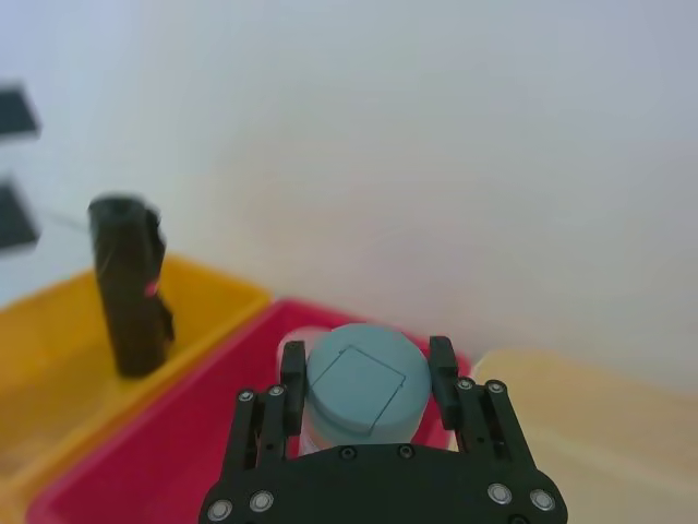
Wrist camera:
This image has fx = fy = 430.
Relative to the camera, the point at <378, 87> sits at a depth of 36 cm.
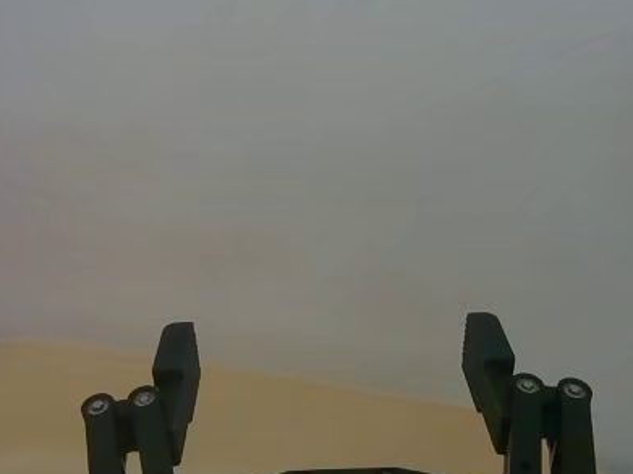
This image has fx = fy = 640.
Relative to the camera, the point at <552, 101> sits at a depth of 35 cm.
